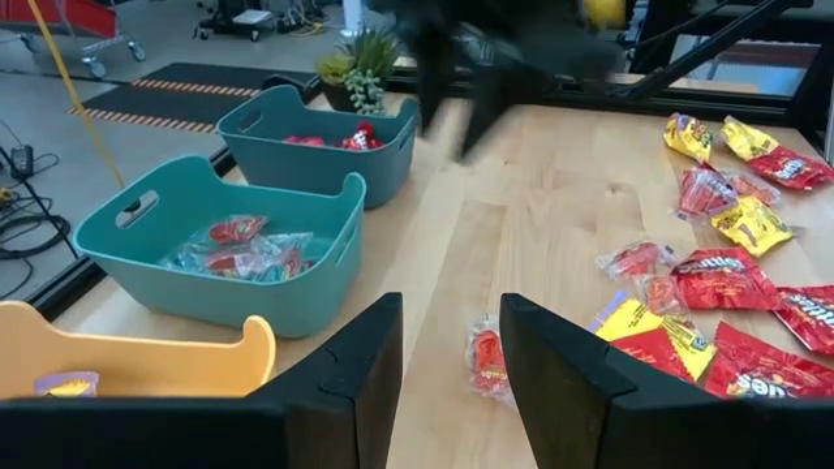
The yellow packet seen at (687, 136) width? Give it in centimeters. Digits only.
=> 6.0
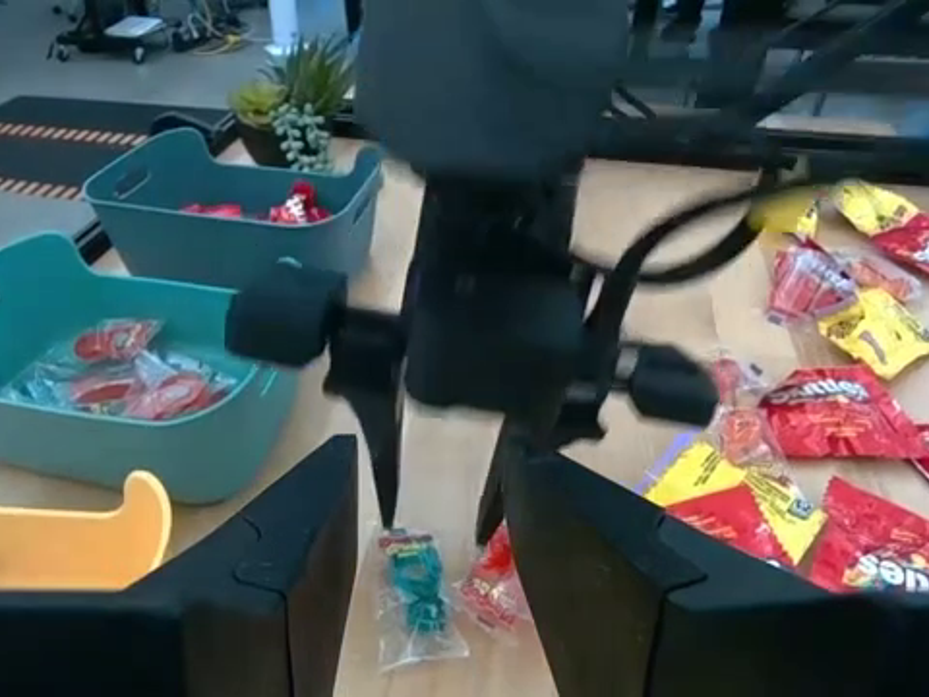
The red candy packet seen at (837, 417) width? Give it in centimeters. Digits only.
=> 7.4
